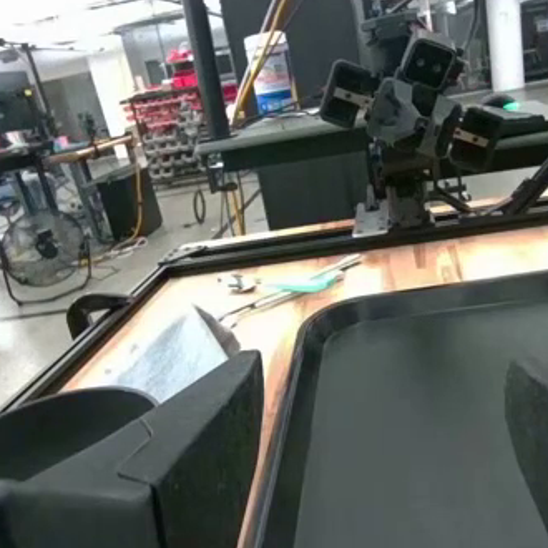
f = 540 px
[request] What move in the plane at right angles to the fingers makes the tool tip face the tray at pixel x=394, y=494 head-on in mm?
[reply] right 25 / down 179
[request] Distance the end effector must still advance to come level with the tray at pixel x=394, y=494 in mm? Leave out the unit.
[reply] 168
